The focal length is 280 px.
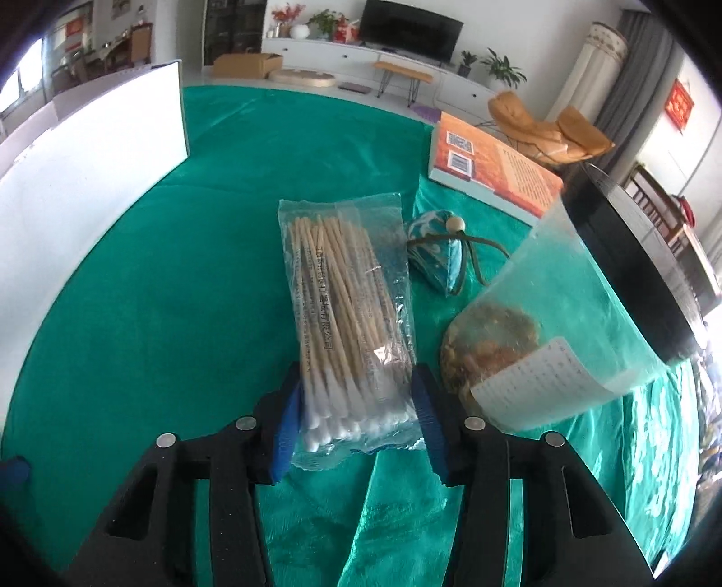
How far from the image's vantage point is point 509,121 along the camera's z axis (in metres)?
1.275

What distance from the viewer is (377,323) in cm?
12.0

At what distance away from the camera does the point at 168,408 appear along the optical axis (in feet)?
0.338

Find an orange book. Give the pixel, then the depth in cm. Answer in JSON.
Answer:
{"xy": [497, 172], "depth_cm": 23.5}

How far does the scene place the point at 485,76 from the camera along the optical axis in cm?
171.5

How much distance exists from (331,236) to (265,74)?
276.9cm

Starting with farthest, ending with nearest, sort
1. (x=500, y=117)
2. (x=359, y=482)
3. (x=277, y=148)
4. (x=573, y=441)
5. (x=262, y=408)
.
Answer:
(x=500, y=117) → (x=277, y=148) → (x=573, y=441) → (x=359, y=482) → (x=262, y=408)

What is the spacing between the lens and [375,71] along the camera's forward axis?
1874mm

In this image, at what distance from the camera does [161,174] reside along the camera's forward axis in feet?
0.595

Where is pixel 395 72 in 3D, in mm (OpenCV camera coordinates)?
(315, -1835, 1702)

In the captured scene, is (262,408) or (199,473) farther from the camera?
(262,408)

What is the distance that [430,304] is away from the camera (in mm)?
161

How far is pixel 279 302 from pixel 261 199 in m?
0.089

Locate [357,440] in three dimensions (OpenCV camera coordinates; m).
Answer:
(0.000, 0.055, 0.098)

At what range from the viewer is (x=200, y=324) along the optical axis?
0.427 ft

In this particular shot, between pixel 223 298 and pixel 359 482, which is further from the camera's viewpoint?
pixel 223 298

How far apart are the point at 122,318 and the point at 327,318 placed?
0.123 m

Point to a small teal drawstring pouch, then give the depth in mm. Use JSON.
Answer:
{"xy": [438, 253], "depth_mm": 149}

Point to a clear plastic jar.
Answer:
(564, 316)

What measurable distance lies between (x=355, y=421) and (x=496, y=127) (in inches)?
89.26
